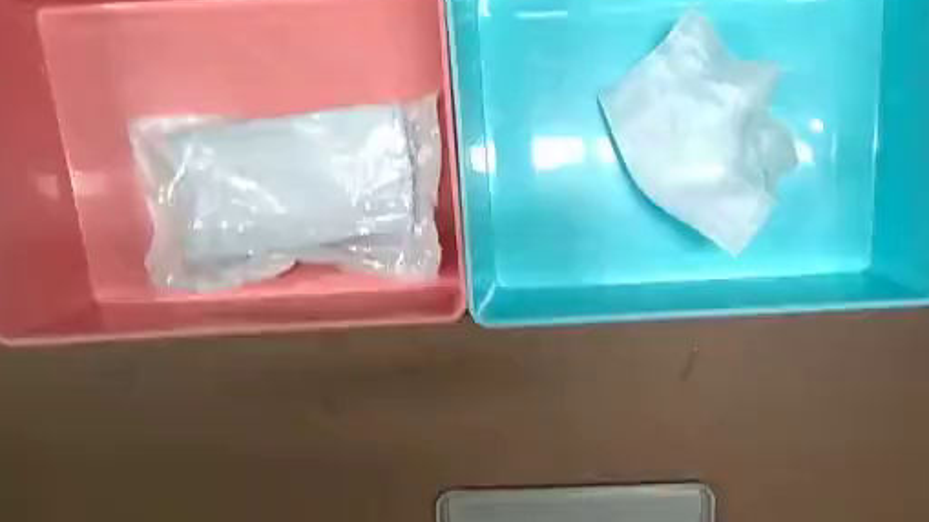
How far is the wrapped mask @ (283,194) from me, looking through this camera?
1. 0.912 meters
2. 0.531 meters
2
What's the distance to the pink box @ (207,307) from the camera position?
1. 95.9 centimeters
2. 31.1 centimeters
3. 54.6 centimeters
3
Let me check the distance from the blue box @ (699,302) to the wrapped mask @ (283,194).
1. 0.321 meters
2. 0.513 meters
1
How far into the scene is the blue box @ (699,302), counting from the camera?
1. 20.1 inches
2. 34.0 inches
1
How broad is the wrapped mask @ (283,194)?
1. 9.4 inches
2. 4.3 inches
2
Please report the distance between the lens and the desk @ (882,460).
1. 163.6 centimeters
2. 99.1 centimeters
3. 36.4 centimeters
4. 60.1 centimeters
4
